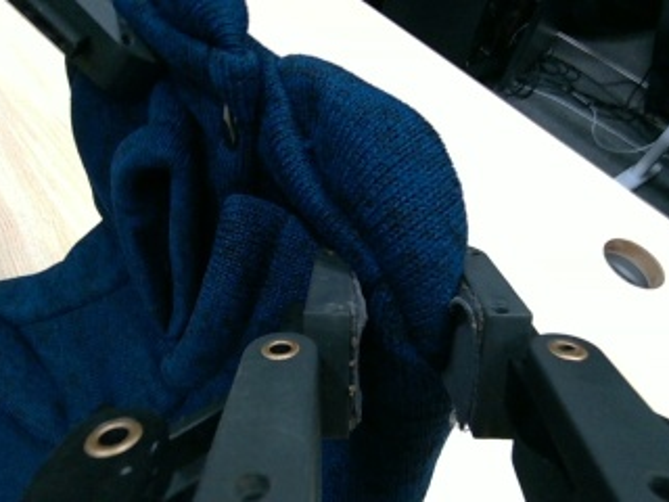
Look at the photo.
Could you estimate how far point (385, 86) is from the camera?
0.452 m
Determine the distance from point (281, 40) to point (525, 61).
1.753 m
how far away is point (180, 258) from the camera in this shot
0.153 m
In the actual world, point (385, 86) is how far from point (538, 316)?
0.271 m
Could you estimate how far point (592, 187) is from the camera?
0.406 m
Is point (281, 40) more remote from the camera than point (538, 316)? Write 1 for yes and 0 for no.
1
Find the distance between point (525, 61) and the camera.
1.882 m
what is distance of point (343, 122) to the camera
0.091 m
